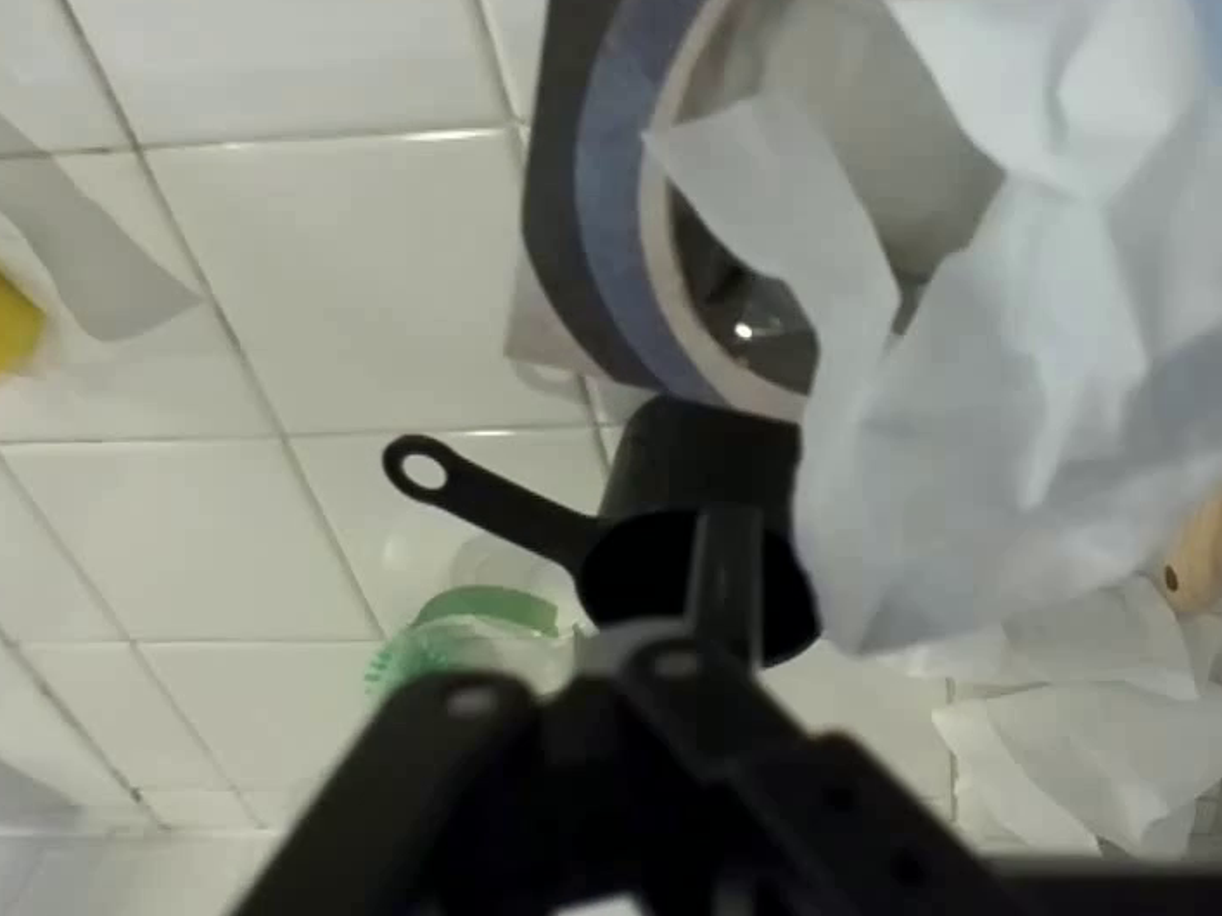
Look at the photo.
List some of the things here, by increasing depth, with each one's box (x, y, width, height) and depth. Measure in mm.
- black measuring cup: [384, 396, 435, 269]; 378 mm
- clear green bottle: [365, 586, 209, 112]; 427 mm

